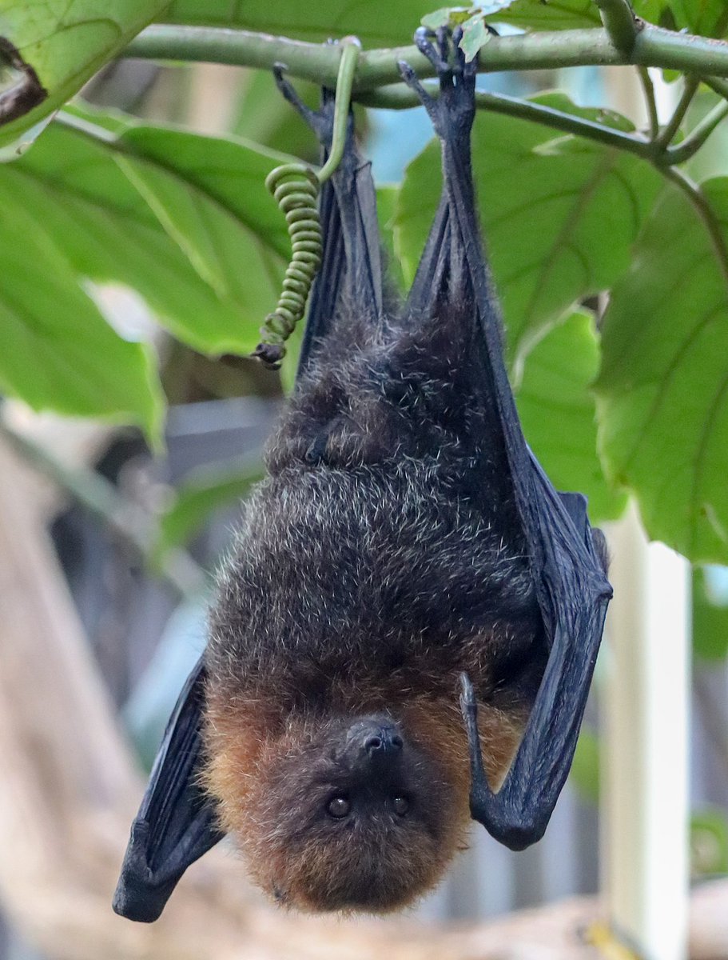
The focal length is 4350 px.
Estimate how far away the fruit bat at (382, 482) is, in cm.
147.6
